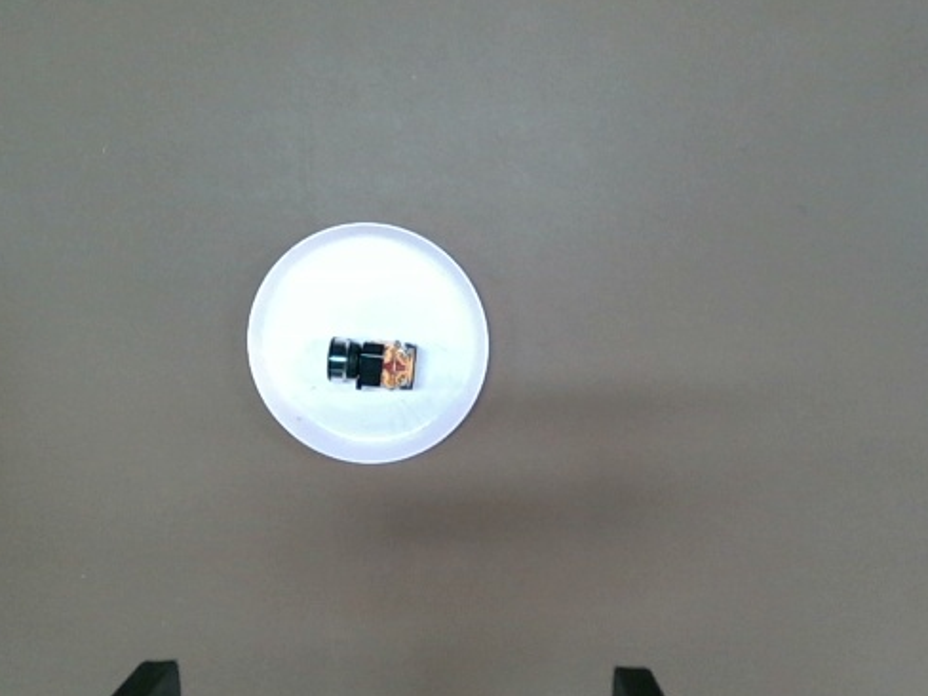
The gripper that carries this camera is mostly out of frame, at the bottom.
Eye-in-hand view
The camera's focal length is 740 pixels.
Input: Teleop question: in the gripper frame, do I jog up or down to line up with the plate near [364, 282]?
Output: up
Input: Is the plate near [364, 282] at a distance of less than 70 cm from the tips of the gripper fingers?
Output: yes
